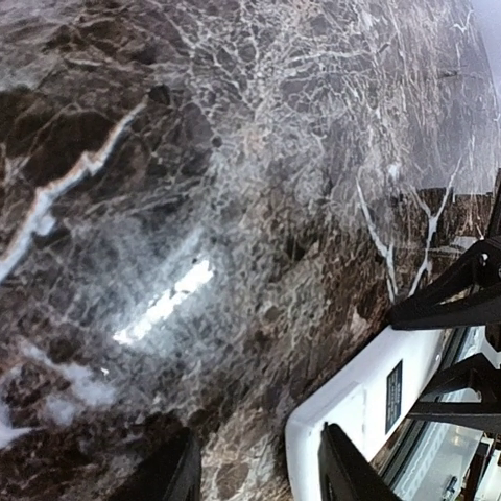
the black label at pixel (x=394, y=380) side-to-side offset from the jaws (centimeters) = 6.1 right
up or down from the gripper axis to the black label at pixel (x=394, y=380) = down
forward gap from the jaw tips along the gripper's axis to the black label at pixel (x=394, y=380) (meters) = 0.048
